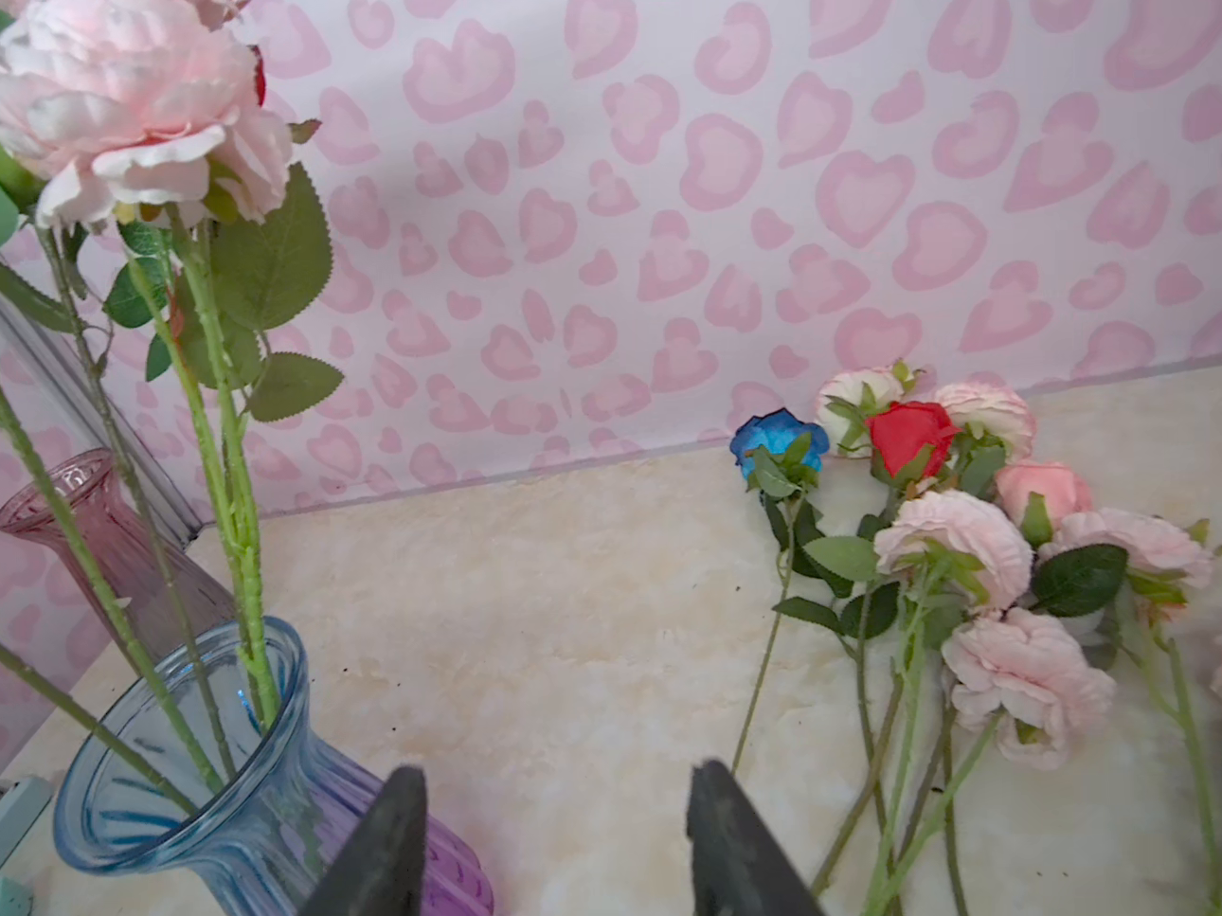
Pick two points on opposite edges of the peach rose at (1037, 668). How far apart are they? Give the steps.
Actual size ≈ 6.8 cm
Edges: (977, 729), (1070, 636)
Size in pixels = √((1070 − 977)² + (729 − 636)²) = 132 px
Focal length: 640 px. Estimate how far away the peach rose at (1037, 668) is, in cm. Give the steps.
Depth = focal length × actual size / size in pixels = 640 × 6.8 / 132 = 33.0 cm
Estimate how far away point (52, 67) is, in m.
0.16
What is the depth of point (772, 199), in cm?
54.0
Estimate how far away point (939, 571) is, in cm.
36.3
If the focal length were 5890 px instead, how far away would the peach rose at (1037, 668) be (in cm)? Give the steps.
Depth = focal length × actual size / size in pixels = 5890 × 6.8 / 132 = 303.4 cm
